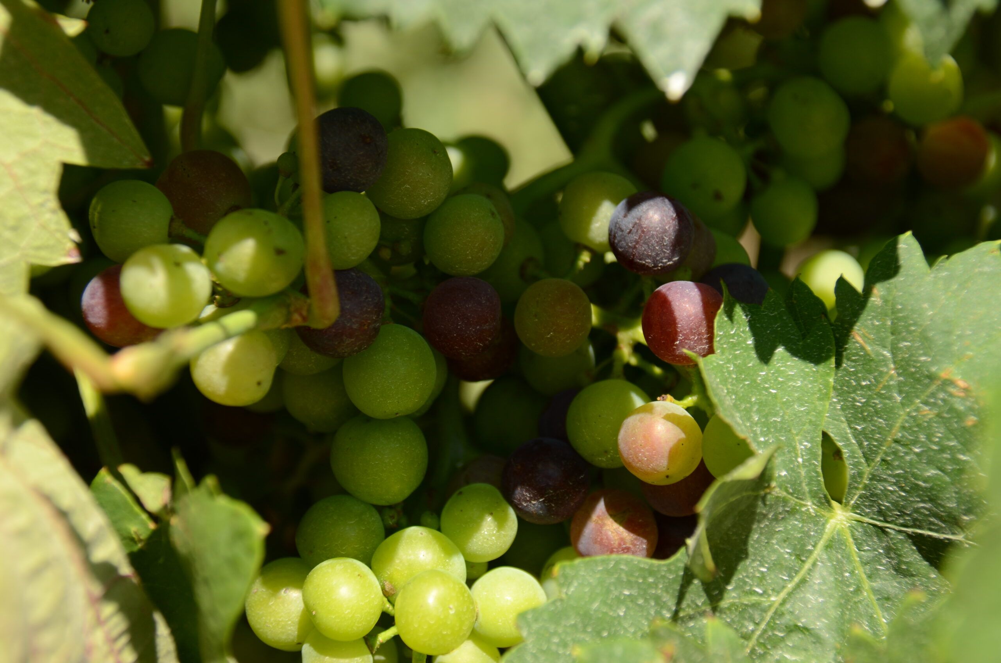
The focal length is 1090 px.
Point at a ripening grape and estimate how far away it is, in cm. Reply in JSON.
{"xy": [660, 443], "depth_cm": 15.6}
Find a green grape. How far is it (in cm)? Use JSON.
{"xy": [254, 252], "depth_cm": 13.9}
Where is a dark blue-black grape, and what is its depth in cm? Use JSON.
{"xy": [651, 233], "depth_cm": 16.6}
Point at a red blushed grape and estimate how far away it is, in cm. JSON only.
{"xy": [349, 318], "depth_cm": 15.1}
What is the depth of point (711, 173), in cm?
19.0
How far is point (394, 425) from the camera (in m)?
0.17
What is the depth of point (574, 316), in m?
0.17
